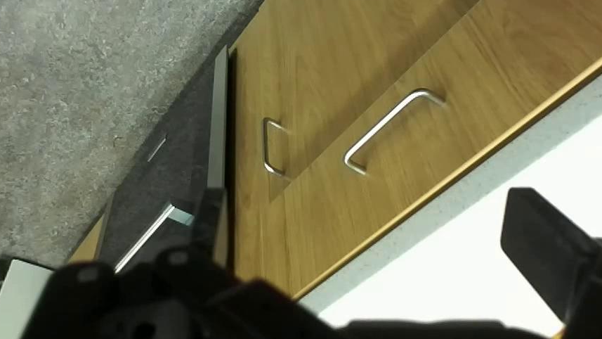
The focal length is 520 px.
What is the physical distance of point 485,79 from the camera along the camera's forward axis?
43.0 cm

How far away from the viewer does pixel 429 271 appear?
44.7 centimetres

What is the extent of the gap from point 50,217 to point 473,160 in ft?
4.94

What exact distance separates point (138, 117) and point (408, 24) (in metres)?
0.96

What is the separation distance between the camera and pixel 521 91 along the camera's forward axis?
0.40 m

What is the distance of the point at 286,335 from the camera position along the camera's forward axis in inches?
3.42

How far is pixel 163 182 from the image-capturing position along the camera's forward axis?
2.955 ft

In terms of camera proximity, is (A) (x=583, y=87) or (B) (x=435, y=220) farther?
(B) (x=435, y=220)

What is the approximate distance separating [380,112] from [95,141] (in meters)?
1.09

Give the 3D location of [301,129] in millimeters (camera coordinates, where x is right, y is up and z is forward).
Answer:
(0, 53, 672)

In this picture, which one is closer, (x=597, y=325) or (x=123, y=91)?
(x=597, y=325)

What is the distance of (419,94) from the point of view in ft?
1.47

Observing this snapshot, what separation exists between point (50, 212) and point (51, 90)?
0.47 meters

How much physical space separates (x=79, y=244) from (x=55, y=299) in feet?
5.70

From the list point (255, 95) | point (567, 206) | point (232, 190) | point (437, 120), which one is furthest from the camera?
point (255, 95)

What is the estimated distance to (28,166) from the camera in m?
1.43

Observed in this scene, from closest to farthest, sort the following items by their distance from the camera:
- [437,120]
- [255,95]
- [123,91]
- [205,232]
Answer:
[205,232] < [437,120] < [255,95] < [123,91]

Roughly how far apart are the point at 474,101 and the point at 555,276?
0.31 m

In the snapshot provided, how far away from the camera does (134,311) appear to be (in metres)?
0.11

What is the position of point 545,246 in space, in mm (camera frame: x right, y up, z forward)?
(64, -20, 142)

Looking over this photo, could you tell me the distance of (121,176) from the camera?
1498 mm

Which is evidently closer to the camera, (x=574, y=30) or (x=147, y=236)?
(x=574, y=30)

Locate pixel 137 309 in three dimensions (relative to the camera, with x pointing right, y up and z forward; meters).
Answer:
(-0.035, -0.030, 0.111)
